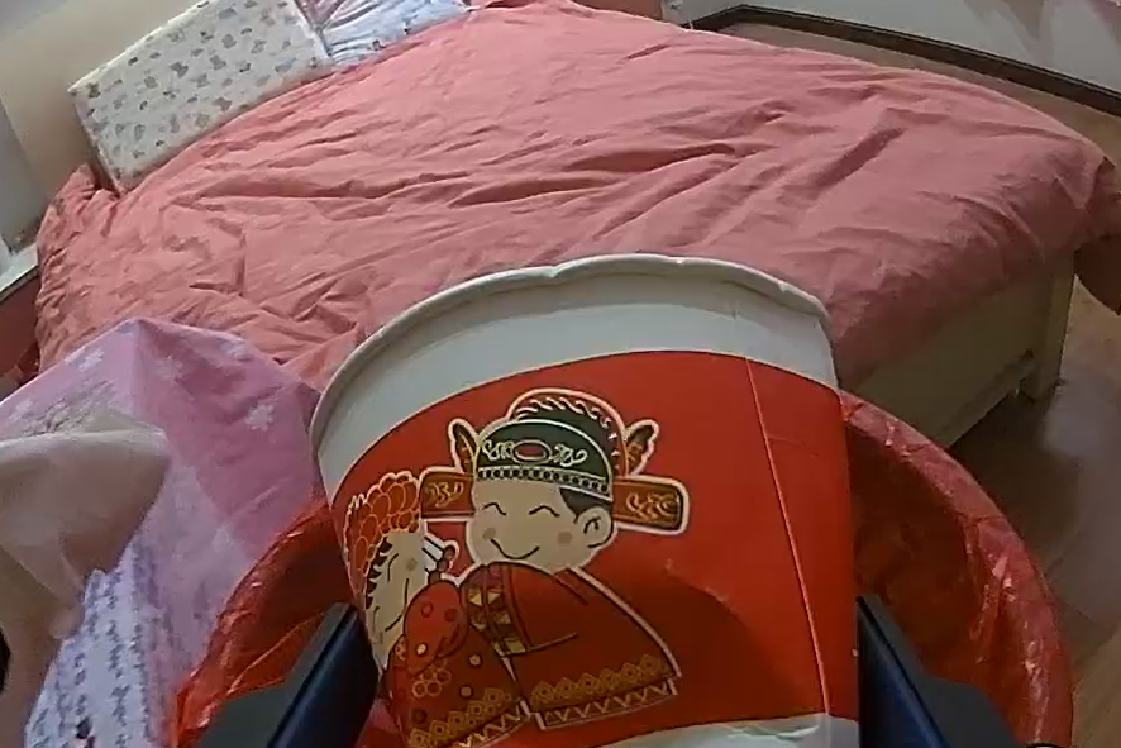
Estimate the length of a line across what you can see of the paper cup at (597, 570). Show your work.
Physical size ~ 6.7 cm
Edge pixels: (360, 608), (849, 531)
Size in the image = sqrt((849 - 360)**2 + (608 - 531)**2) = 495 px
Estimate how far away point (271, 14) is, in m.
1.763
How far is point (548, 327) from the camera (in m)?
0.107
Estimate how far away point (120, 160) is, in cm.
162.8
